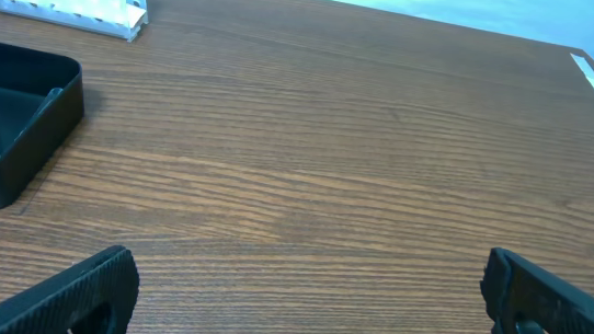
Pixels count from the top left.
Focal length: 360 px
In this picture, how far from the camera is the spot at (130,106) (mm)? 334 mm
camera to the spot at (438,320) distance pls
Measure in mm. 244 mm
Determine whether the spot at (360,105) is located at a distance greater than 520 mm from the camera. No
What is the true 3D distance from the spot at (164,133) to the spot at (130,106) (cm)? 4.7 cm
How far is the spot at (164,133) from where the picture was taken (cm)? 31.9 cm
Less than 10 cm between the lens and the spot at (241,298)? No
